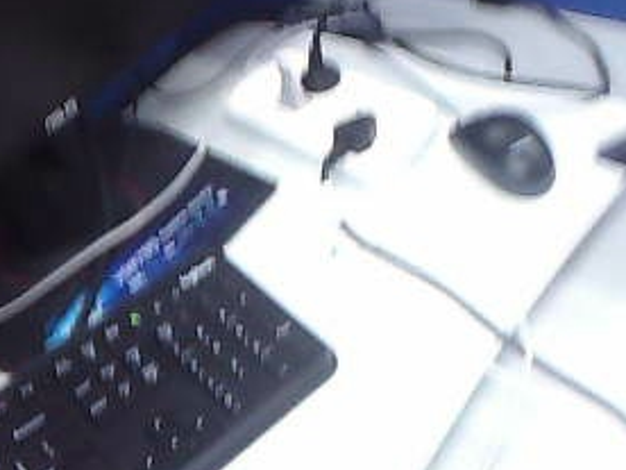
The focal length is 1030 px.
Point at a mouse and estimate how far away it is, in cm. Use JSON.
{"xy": [504, 148], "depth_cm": 79.9}
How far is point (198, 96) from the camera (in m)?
0.96
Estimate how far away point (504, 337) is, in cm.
70.7
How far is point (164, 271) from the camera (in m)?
0.78
